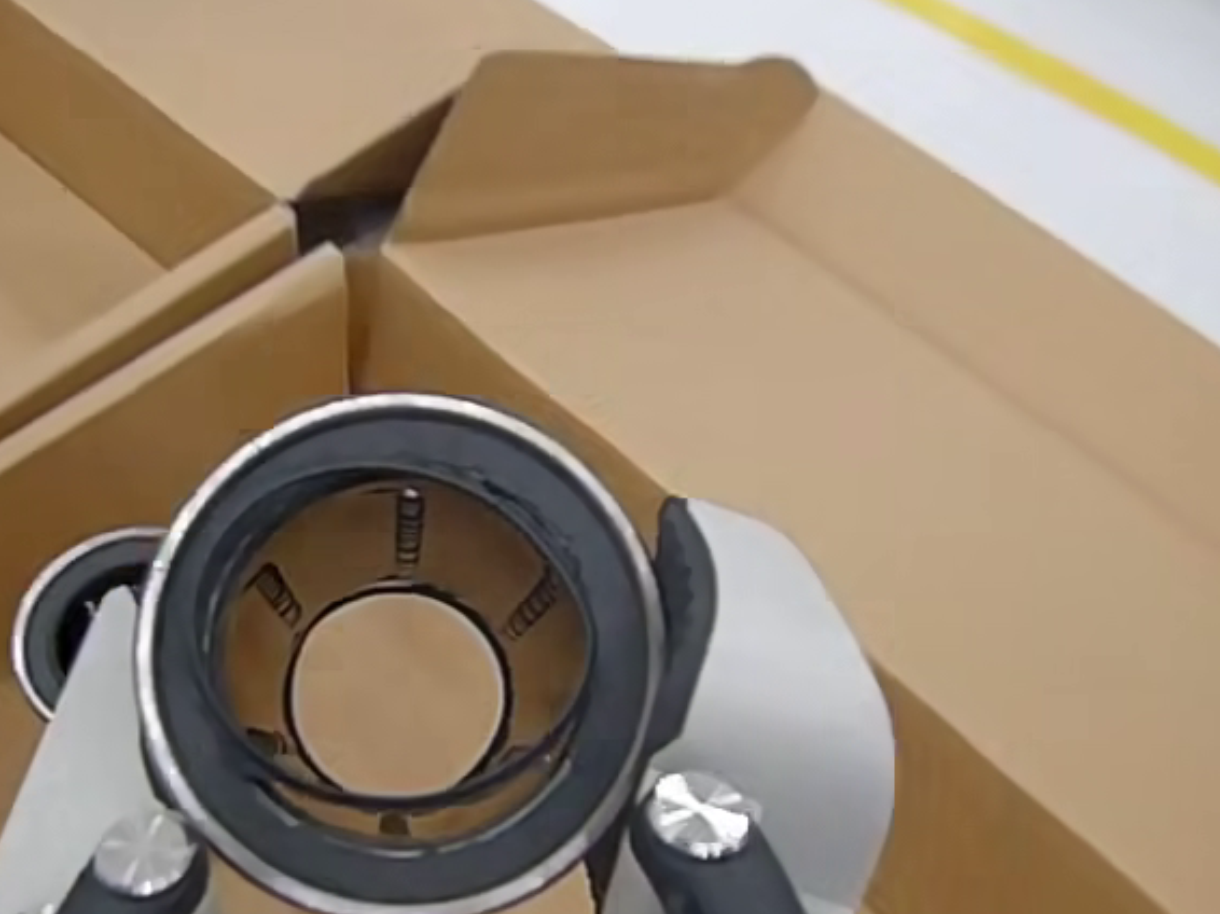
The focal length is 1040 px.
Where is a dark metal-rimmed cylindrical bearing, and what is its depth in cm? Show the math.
Location: (54, 615)
Opposite edges: (19, 680), (126, 529)
Apparent size = √((126 - 19)² + (680 - 529)²) = 185 px
Real size ≈ 4.2 cm
Distance from the camera = focal length × real size / apparent size = 1040 × 4.2 / 185 = 23.6 cm
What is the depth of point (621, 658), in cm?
10.6
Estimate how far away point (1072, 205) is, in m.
1.370
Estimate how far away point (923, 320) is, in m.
0.389
